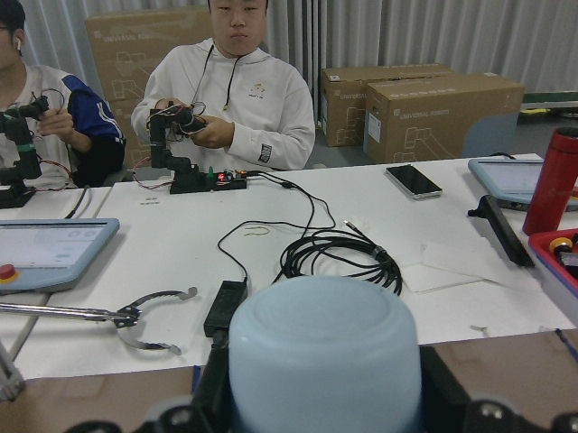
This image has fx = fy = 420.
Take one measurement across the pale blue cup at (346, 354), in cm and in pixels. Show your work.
Real size ≈ 5.4 cm
Endpoints: (229, 354), (418, 354)
Size in the image = 418 − 229 = 189 px
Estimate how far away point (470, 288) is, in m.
0.75
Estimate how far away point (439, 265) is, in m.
0.80
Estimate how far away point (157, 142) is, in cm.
105.9
